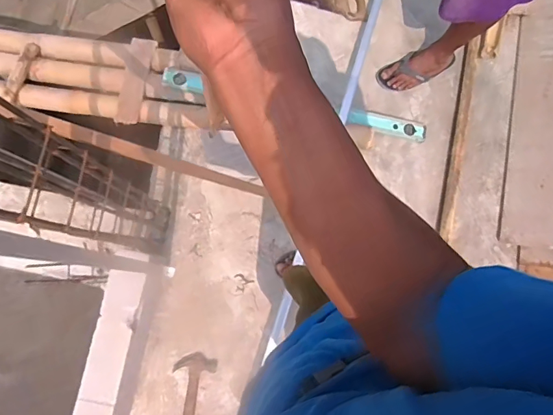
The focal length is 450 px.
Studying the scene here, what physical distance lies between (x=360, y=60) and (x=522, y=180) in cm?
67.6

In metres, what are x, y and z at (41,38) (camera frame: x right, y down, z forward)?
(-0.823, -0.591, 1.525)

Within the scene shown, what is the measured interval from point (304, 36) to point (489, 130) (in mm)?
739

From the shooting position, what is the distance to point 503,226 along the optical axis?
151.5cm

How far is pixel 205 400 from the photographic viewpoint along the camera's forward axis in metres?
1.424

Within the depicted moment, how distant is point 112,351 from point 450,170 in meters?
1.174

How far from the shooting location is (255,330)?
1411 mm

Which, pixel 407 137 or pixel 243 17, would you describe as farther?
pixel 407 137

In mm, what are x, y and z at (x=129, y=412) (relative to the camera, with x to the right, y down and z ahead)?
(-438, 607, 1394)

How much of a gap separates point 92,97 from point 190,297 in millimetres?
771

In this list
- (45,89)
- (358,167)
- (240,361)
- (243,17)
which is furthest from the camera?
(45,89)

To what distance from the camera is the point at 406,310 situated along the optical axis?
0.342 meters

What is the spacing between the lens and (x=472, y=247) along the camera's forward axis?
4.924 ft

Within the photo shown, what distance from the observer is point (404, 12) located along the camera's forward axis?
161.5 centimetres

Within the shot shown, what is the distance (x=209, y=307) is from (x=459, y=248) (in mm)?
834

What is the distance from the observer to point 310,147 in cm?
30.5

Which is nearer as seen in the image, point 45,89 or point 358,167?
point 358,167

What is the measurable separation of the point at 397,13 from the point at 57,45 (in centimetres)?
122.2

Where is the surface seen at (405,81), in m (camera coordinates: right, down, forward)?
(0.455, -0.444, 1.547)

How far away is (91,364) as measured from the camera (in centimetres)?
122.7

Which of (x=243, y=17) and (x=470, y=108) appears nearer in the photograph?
(x=243, y=17)

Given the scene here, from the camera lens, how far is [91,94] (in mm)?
1554

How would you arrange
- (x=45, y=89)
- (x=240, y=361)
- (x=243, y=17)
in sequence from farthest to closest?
(x=45, y=89), (x=240, y=361), (x=243, y=17)
